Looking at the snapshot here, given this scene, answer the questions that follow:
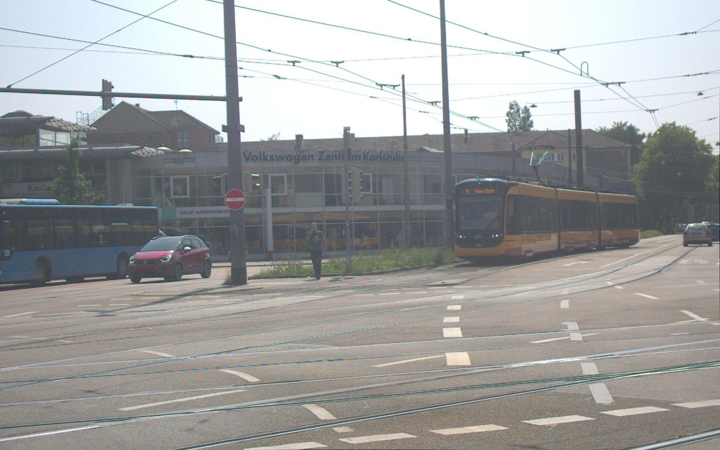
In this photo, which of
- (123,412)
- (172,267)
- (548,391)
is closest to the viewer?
(123,412)

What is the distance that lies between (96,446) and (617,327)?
1067cm

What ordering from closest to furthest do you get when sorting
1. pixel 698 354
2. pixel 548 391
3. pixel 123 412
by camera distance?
pixel 123 412 < pixel 548 391 < pixel 698 354

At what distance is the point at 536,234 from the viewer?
52.3 meters

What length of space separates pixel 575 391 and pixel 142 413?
375 centimetres

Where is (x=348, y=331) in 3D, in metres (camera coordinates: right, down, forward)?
(-0.13, 1.61, 18.69)

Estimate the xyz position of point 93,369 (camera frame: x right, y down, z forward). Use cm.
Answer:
(-293, 164, 1427)

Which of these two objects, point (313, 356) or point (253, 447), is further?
point (313, 356)

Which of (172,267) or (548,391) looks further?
(172,267)

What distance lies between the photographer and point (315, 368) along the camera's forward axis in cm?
1374

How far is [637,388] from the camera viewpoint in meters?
11.3

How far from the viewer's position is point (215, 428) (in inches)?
379

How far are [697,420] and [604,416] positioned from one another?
2.43 feet

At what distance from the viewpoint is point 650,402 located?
1040 centimetres

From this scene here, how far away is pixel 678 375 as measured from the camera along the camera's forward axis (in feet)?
40.0

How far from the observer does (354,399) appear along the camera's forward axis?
11218 millimetres

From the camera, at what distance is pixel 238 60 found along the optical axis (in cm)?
3676

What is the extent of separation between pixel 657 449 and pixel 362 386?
4.20m

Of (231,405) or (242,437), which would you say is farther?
(231,405)

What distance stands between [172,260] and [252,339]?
25.7 meters

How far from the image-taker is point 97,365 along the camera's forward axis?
14.7m

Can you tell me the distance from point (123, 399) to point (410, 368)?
3.33 meters

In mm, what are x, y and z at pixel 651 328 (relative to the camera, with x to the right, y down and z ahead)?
(4137, 1511, 18050)
